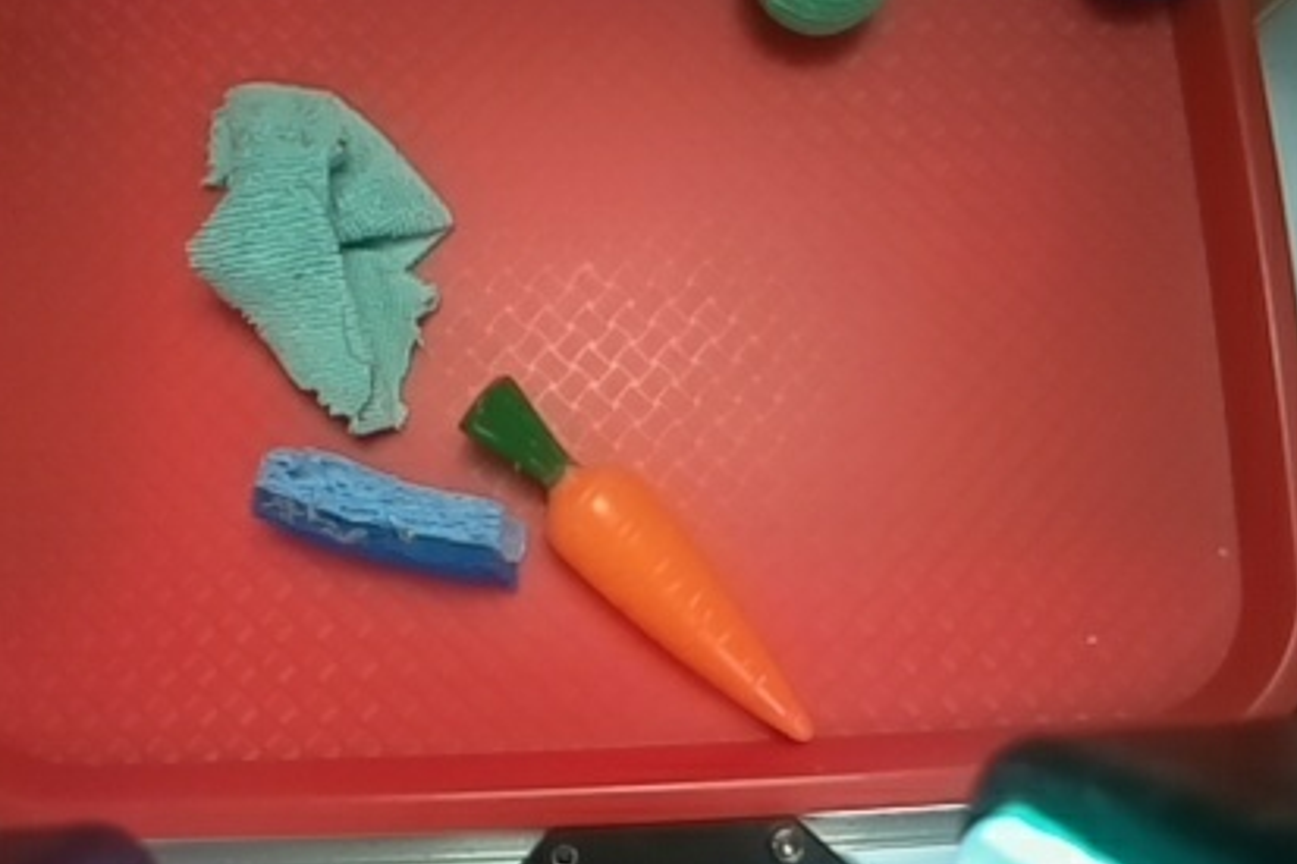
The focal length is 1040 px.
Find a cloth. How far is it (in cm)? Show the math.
Location: (315, 243)
Endpoints: (292, 377), (345, 102)
Apparent size = √((345 − 292)² + (377 − 102)²) = 280 px
Real size ≈ 8.0 cm
Distance from the camera = focal length × real size ÷ apparent size = 1040 × 8.0 ÷ 280 = 29.7 cm
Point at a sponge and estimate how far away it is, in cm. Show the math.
Location: (384, 519)
Endpoints: (256, 478), (520, 557)
Apparent size = √((520 − 256)² + (557 − 478)²) = 276 px
Real size ≈ 7.3 cm
Distance from the camera = focal length × real size ÷ apparent size = 1040 × 7.3 ÷ 276 = 27.5 cm
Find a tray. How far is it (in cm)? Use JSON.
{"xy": [990, 384], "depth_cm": 29.2}
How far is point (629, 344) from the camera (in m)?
0.29
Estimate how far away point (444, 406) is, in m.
0.29
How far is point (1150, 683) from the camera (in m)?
0.28
